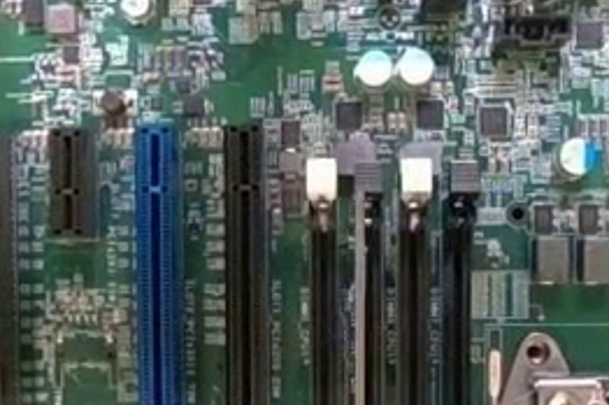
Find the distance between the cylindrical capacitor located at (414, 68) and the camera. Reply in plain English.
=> The cylindrical capacitor located at (414, 68) is at a depth of 8.0in.
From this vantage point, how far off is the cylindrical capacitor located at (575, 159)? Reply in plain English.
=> Looking through the camera, the cylindrical capacitor located at (575, 159) is about 8.0in away.
